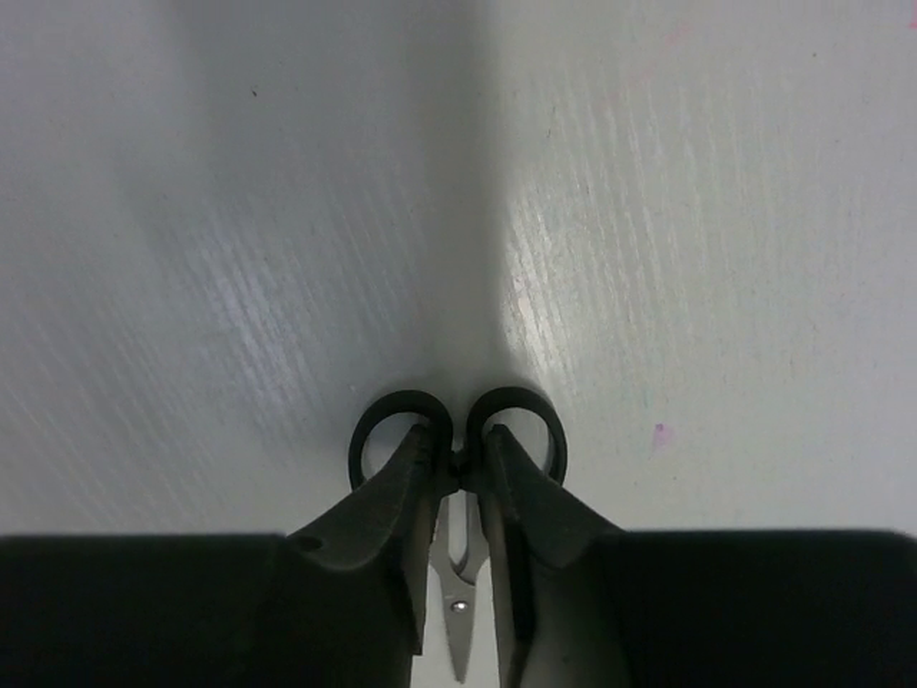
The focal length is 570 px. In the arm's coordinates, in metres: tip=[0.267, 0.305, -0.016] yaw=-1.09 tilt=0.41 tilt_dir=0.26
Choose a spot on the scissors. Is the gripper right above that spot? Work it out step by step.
Scissors: pixel (456, 576)
Spot straight below the gripper: (458, 436)
Gap right in the picture ≈ -0.001 m
Gap up in the picture ≈ -0.050 m
Picture right, in the arm's axes = (cos(yaw), sin(yaw)) = (cos(-1.09), sin(-1.09)) = (0.462, -0.887)
Picture up, in the arm's axes = (-sin(yaw), cos(yaw)) = (0.887, 0.462)
Move = gap right × picture right + gap up × picture up = -0.001 × (0.462, -0.887) + (-0.050) × (0.887, 0.462) = (-0.045, -0.022) m
Target = tip + move = (0.267, 0.305) + (-0.045, -0.022) = (0.222, 0.283) m
Length of the move = √((-0.045)² + (-0.022)²) = 0.050 m
Lined up (within 0.02 m)? 0.050 ≥ 0.02, so no
